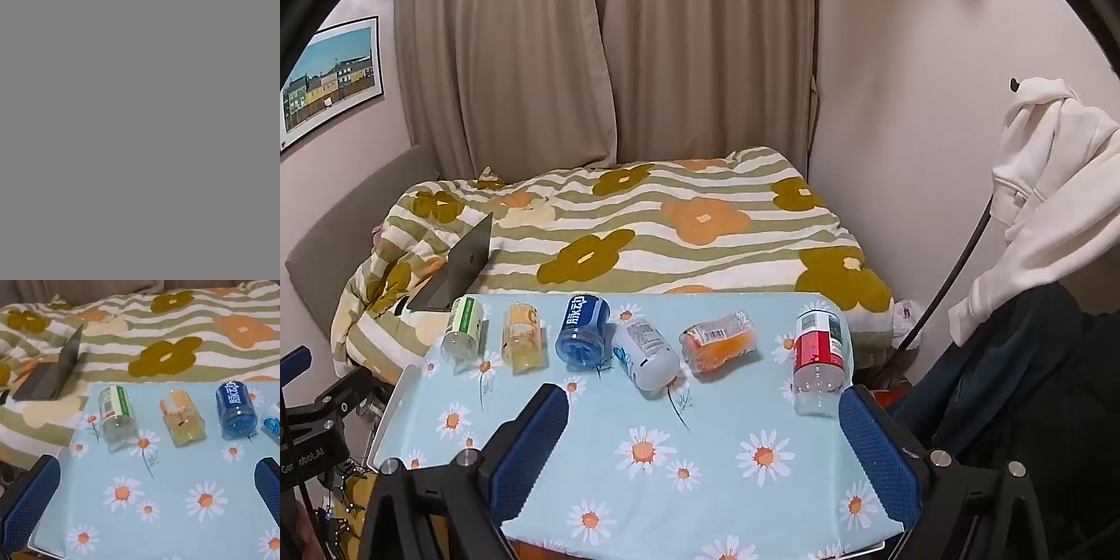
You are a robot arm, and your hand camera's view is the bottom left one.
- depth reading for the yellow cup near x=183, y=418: 375 mm
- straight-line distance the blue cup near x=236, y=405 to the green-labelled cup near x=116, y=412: 206 mm
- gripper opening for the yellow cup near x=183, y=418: 59 mm
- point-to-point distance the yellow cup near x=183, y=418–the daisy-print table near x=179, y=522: 167 mm
